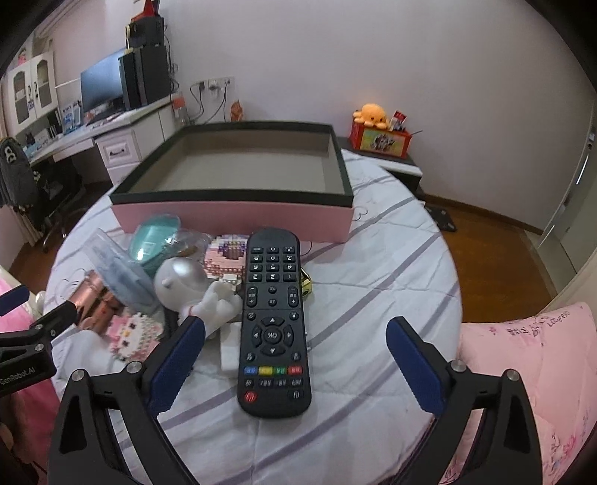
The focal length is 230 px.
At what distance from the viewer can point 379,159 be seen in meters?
1.109

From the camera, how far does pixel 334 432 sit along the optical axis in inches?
4.73

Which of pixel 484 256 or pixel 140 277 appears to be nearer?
pixel 140 277

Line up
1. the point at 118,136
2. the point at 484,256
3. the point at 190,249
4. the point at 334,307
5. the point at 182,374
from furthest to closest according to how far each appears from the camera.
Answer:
the point at 484,256 > the point at 118,136 > the point at 190,249 > the point at 334,307 > the point at 182,374

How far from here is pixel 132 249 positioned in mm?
188

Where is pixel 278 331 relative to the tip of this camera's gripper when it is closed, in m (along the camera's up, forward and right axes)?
(-0.012, 0.014, -0.011)

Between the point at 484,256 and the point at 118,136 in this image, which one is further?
the point at 484,256

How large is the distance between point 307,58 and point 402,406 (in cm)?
147.4

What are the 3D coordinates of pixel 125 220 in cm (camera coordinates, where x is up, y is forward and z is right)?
(4.3, 22.7, -20.9)

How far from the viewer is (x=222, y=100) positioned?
1.146 m

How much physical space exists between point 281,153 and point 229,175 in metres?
0.110

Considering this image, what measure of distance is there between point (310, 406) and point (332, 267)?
0.422 ft

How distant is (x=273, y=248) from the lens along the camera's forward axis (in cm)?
18.7

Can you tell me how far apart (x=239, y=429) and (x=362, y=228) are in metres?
0.233

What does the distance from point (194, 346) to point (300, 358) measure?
6.8 cm

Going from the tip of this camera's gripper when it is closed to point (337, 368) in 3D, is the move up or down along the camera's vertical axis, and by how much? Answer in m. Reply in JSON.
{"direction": "down", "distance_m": 0.047}

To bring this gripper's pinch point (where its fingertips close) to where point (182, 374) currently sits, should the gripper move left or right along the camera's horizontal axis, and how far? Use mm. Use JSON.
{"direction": "left", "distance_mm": 48}

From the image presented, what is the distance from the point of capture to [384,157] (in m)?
1.139

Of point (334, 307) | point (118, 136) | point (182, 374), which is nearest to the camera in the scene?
point (182, 374)

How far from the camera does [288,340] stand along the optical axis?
140 millimetres

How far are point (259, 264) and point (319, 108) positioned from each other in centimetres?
136.1

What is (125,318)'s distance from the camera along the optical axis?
0.490ft

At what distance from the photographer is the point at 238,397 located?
4.59 inches

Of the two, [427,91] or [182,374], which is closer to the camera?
[182,374]

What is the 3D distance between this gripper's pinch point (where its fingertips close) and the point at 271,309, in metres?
0.031

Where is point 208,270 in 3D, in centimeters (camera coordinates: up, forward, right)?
(-1.3, 19.4, -7.6)

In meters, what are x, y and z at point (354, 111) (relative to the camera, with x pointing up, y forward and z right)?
(0.880, 1.175, 0.367)
